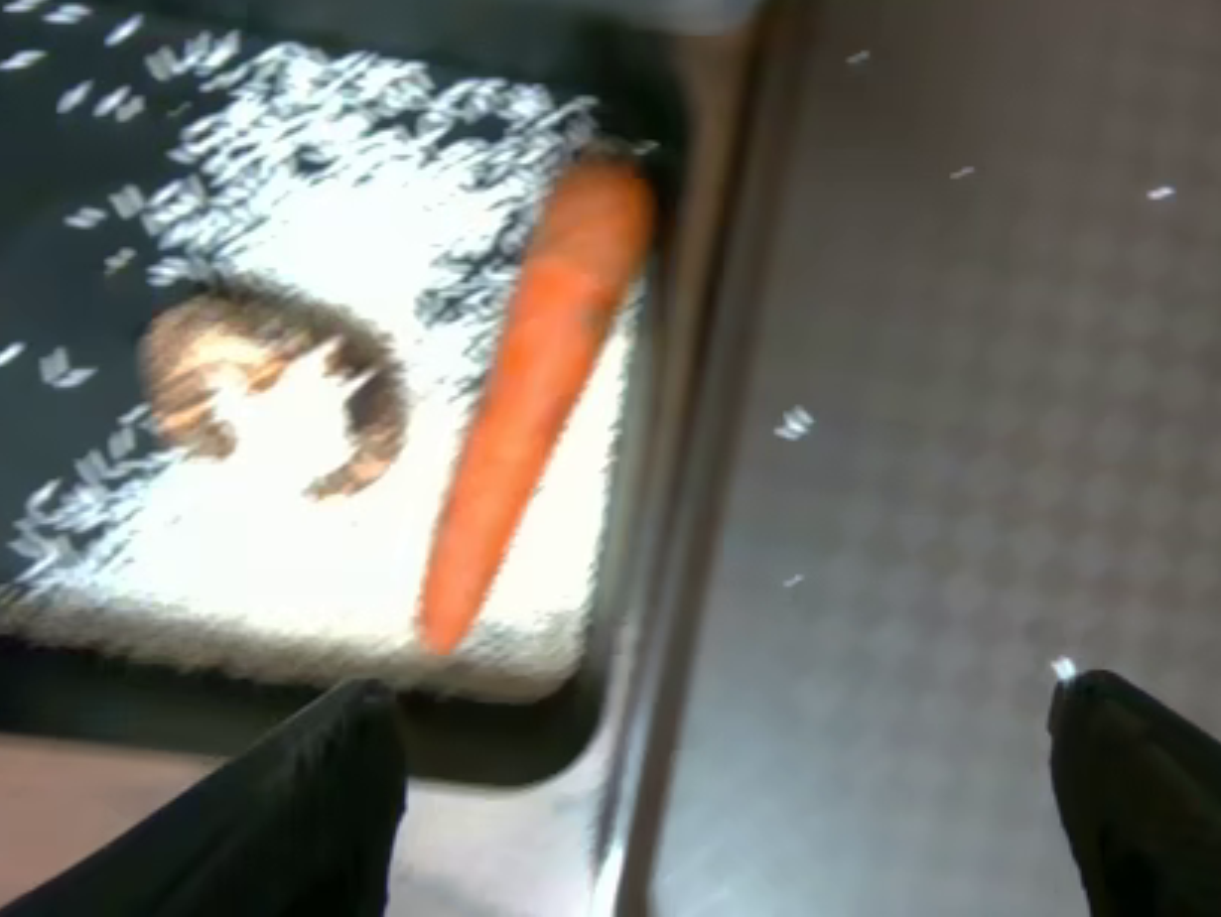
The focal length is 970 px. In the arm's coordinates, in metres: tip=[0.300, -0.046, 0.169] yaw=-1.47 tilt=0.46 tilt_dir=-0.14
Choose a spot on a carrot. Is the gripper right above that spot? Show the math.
Carrot: pixel (594, 221)
Going straight down, the gripper lands at: (652, 502)
Offset right in the image ≈ -0.016 m
Offset up in the image ≈ 0.071 m
Image right, in the arm's axes = (cos(yaw), sin(yaw)) = (cos(-1.47), sin(-1.47)) = (0.101, -0.995)
Image up, in the arm's axes = (-sin(yaw), cos(yaw)) = (0.995, 0.101)
Move = offset right × image right + offset up × image up = -0.016 × (0.101, -0.995) + 0.071 × (0.995, 0.101) = (0.069, 0.023) m
Target = tip + move = (0.300, -0.046) + (0.069, 0.023) = (0.369, -0.023) m
Distance to move = √(0.069² + 0.023²) = 0.073 m
Lined up (within 0.02 m)? 0.073 ≥ 0.02, so no
